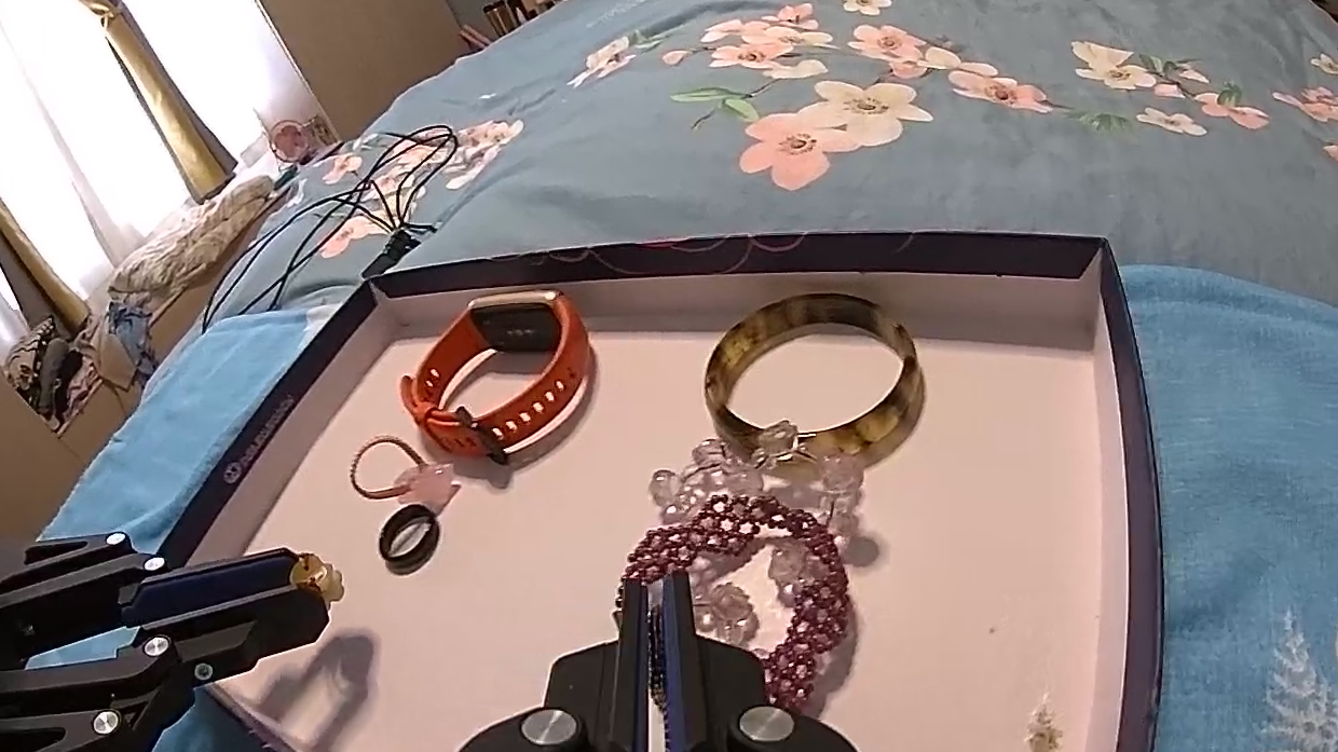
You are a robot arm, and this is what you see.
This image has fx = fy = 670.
The true width of the orange watch is 6.5 centimetres.
The shallow white tray has a depth from the camera of 13.2 centimetres.
